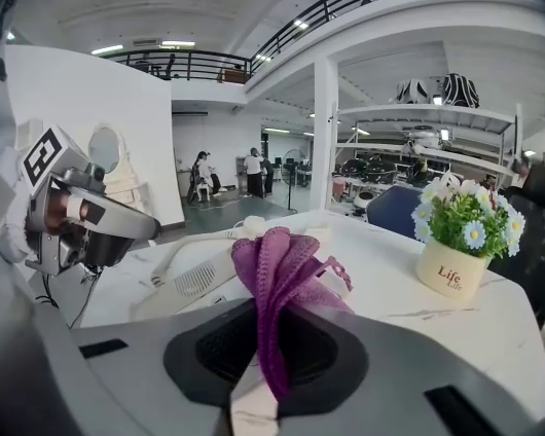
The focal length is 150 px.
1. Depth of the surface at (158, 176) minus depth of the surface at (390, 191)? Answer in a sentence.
From the viewpoint, the surface at (158, 176) is farther than the surface at (390, 191) by approximately 0.94m.
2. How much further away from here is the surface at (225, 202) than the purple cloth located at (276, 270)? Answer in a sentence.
Taking the purple cloth located at (276, 270) as the reference, the surface at (225, 202) is farther away by 3.57m.
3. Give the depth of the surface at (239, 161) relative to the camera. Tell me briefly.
The surface at (239, 161) is at a depth of 4.94m.
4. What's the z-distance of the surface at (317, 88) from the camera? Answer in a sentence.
In camera coordinates, the surface at (317, 88) has a depth of 1.68m.
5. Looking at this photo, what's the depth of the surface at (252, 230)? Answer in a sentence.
The z-distance from the camera to the surface at (252, 230) is 0.35m.
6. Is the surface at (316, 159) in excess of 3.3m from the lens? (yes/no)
No.
